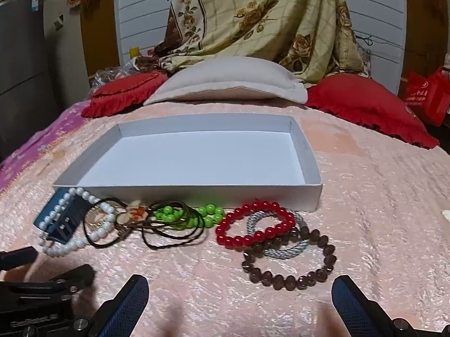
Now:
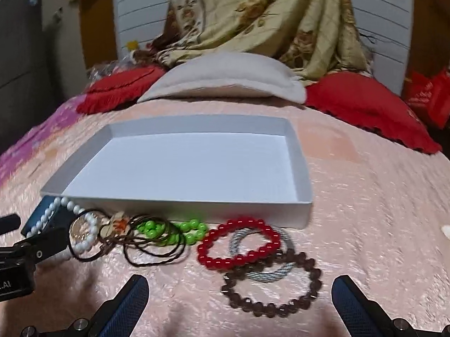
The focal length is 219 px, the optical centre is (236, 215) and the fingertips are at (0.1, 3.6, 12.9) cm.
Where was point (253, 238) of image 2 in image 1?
[267, 221]
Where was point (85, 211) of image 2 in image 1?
[100, 201]
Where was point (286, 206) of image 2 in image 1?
[296, 190]
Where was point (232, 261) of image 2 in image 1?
[251, 238]
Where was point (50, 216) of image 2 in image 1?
[64, 206]
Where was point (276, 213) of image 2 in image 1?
[288, 197]
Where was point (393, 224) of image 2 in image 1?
[397, 208]
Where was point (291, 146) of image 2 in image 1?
[297, 140]
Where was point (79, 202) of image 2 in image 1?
[94, 192]
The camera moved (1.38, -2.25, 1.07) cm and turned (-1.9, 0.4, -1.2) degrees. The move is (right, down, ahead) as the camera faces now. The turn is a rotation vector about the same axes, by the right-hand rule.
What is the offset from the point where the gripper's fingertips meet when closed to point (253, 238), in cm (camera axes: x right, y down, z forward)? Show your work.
In image 1: (267, 221)
Lens distortion: small
With the camera's turn undone = (267, 221) rotated by (1.9, -0.4, 1.2) degrees = (265, 214)
Disparity in y = 214 - 238 = -24 px
Pixels from centre = 214 - 215 = -1 px
Depth = (focal length × move down - pixels from centre × move ahead) / disparity = (219 × (-2.25) - (-1) × 1.07) / (-24) = (-492.75 - (-1.07)) / (-24) = -491.68 / (-24) = 20.5 cm
Right of the camera = (x - centre x) × depth / focal length = (253 - 236) × 20.5 / 219 = 1.6 cm
Down from the camera = (y - centre y) × depth / focal length = (238 - 215) × 20.5 / 219 = 2.2 cm
Offset = (right, down, depth) - fingertips = (1.6, 2.2, 20.5) - (0.1, 3.6, 12.9) = (1.5, -1.4, 7.6) cm
Between the fingers? no
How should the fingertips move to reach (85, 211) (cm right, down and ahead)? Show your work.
In image 1: (100, 201)
Lens distortion: too large to triangulate
Depth by eye ≈ 20.0 cm
Right of the camera ≈ -16.7 cm
Down from the camera ≈ -0.4 cm
Offset = (right, down, depth) - fingertips = (-16.7, -0.4, 20.0) - (0.1, 3.6, 12.9) = (-16.8, -4.0, 7.1) cm
Between the fingers? no
